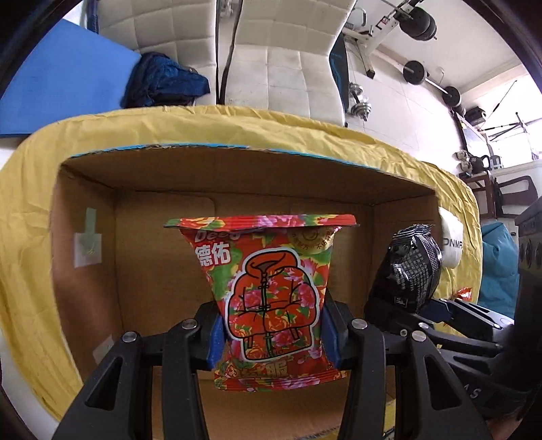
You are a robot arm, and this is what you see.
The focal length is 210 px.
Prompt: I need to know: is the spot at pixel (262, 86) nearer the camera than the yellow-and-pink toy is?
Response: not in frame

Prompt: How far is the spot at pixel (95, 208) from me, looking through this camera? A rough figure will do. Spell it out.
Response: fourteen centimetres

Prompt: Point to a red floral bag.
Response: (268, 288)

